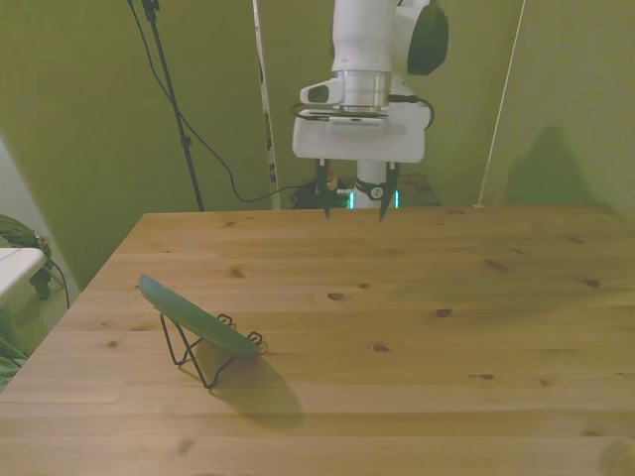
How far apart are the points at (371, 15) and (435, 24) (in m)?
0.122
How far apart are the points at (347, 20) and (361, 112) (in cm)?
11.9
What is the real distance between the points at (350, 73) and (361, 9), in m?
0.077
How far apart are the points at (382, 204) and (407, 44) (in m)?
0.242
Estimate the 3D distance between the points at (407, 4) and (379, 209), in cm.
38.2
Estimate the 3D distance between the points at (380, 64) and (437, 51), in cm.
11.7
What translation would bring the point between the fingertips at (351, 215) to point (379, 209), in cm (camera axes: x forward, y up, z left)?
-2.3, 0.8, -4.2
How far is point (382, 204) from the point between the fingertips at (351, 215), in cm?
5.5
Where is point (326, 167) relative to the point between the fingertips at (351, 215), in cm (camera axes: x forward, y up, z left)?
-3.1, 7.5, 4.2
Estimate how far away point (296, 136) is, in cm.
58.7
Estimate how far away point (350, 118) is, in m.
0.569
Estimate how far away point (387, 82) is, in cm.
54.2
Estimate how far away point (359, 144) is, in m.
0.578
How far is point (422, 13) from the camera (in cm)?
57.2
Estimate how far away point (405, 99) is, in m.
0.560
